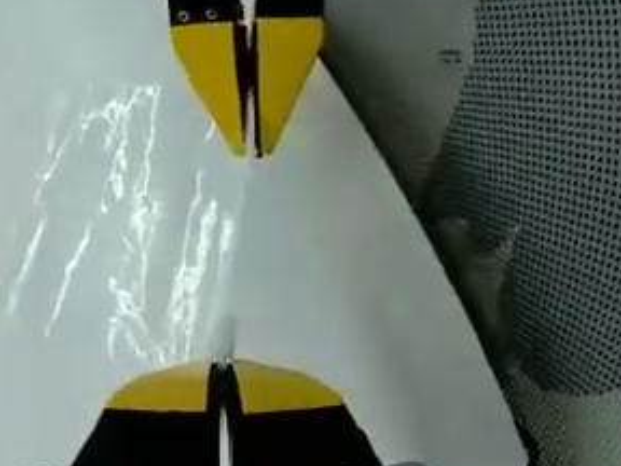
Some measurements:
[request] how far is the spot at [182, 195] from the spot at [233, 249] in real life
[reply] Roughly 4.5 cm.
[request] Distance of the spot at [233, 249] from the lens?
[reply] Roughly 23.2 cm.
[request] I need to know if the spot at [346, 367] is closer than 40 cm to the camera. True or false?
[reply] True.
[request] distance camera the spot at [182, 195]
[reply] Roughly 24.6 cm.
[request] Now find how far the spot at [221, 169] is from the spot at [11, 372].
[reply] Roughly 17.5 cm.
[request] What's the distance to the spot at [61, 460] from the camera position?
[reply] Roughly 20.1 cm.
